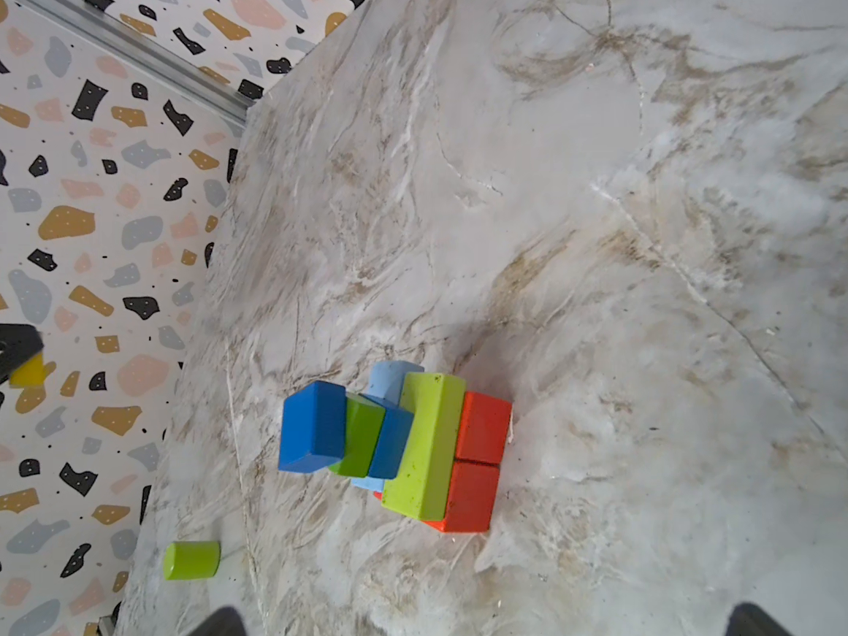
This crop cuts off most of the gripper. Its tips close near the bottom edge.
Question: Is the blue cube at (315, 411) positioned to the left or right of the gripper in this frame? Reply in plain English.
Answer: For alignment with the blue cube at (315, 411), the direction of travel is left.

Question: find the forward offset of the lime bar at (417, 493) from the fingertips along the gripper's axis
Reply in plain English.
Answer: The gripper's remaining advance to be level with the lime bar at (417, 493) is 10.3 centimetres.

Question: Under 100 centimetres from my fingertips to the lime cylinder at (193, 557)?
Answer: Yes.

Question: Along the approach vector, what's the offset from the TCP to the blue cube at (315, 411)? Reply in plain English.
Answer: In the pointing direction, the distance still to close between the jaws and the blue cube at (315, 411) is 10.7 centimetres.

Question: Determine the left-right offset of the lime bar at (417, 493) from the fingertips. Reply in plain English.
Answer: Compared with the fingertips, the lime bar at (417, 493) sits off to the side by 2.8 centimetres left.

